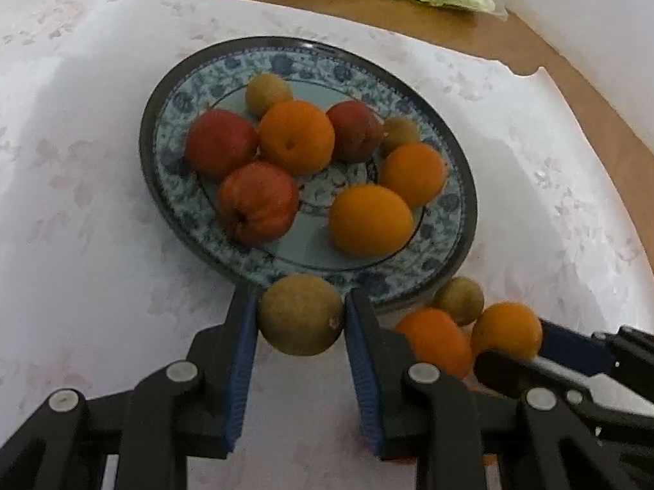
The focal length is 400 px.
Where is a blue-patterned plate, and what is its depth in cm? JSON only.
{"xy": [322, 75], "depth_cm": 24.1}
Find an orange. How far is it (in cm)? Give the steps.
Location: (297, 133)
Edges: (262, 116), (331, 156)
Apparent size = √((331 − 262)² + (156 − 116)²) = 80 px
Real size ≈ 3.5 cm
Distance = focal length × real size / apparent size = 400 × 3.5 / 80 = 17.5 cm
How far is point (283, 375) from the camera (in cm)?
14.1
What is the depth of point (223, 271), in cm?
13.7
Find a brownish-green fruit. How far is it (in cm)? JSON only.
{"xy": [301, 309], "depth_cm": 11.0}
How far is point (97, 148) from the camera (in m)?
0.174
